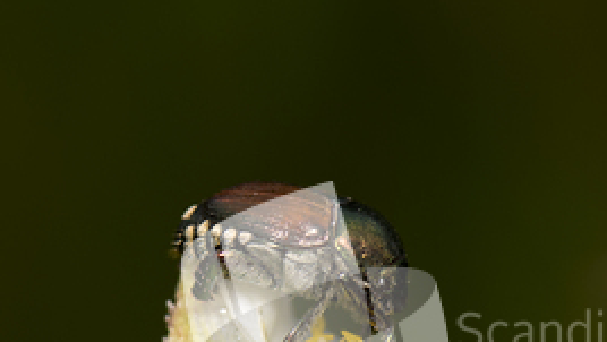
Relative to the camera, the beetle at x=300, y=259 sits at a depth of 7.5 cm.
